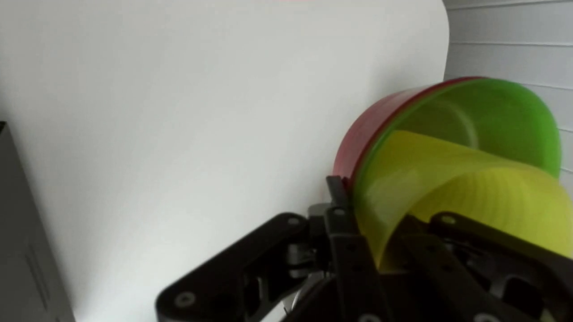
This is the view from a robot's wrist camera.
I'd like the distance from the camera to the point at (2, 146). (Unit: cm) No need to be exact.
around 24 centimeters
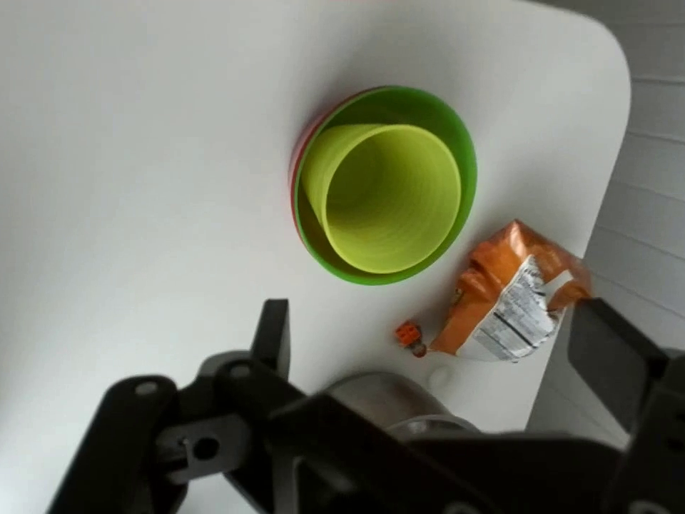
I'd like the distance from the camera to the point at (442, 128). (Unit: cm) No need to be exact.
around 33 centimeters
